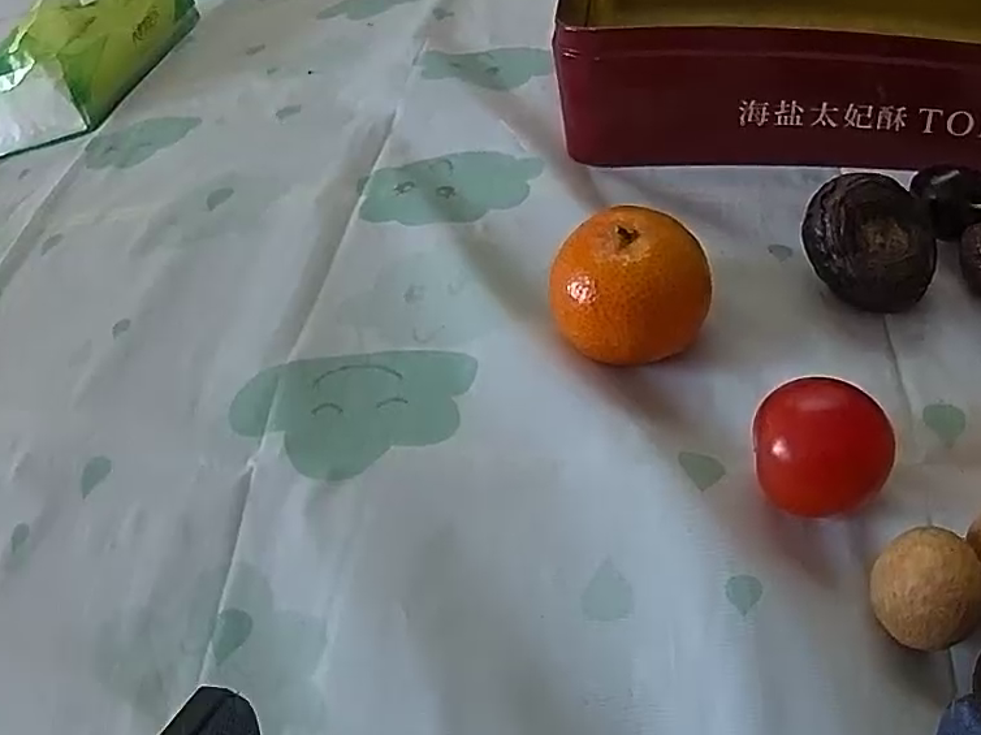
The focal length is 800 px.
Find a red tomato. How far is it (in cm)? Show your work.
Position in the image: (820, 445)
Endpoints: (824, 377), (824, 518)
Size in pixels = 518 - 377 = 141 px
True size ≈ 3.0 cm
Distance from the camera = focal length · true size / size in pixels = 800 · 3.0 / 141 = 17.0 cm
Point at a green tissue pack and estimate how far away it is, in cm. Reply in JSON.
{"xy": [81, 53], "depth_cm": 31.9}
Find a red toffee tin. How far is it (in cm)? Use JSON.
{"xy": [864, 117], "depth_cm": 23.2}
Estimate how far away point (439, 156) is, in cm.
27.4
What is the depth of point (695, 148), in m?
0.249
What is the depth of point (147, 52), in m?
0.367
